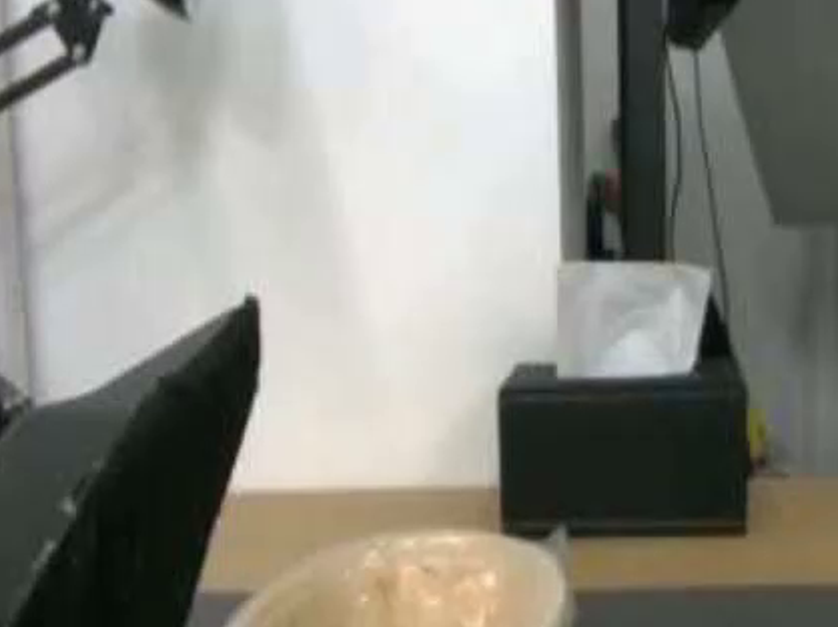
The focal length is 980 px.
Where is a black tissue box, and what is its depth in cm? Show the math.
Pixel: (600, 457)
Edges: (502, 449), (746, 445)
Size in pixels = sqrt((746 - 502)^2 + (449 - 445)^2) = 244 px
True size: about 19.4 cm
Distance = focal length * true size / size in pixels = 980 * 19.4 / 244 = 77.9 cm
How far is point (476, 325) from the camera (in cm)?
92.9
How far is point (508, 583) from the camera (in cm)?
51.0
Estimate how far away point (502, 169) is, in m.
0.914
